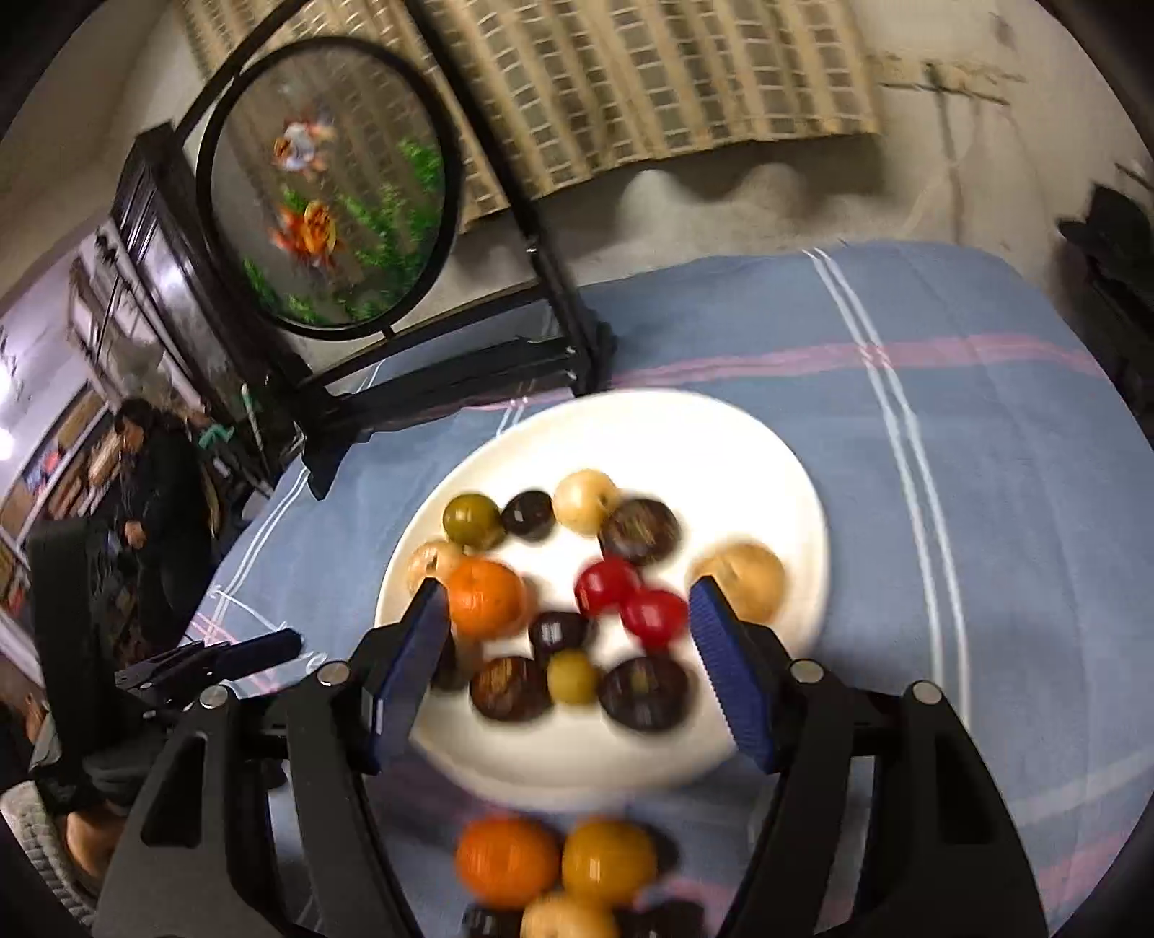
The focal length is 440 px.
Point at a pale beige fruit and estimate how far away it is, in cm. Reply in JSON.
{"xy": [586, 496], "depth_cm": 25.0}
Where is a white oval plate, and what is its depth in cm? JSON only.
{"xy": [699, 454], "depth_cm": 25.9}
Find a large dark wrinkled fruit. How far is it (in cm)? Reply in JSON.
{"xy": [642, 695], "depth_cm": 16.5}
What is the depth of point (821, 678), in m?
0.070
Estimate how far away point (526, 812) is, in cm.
16.5
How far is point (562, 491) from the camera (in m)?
0.257
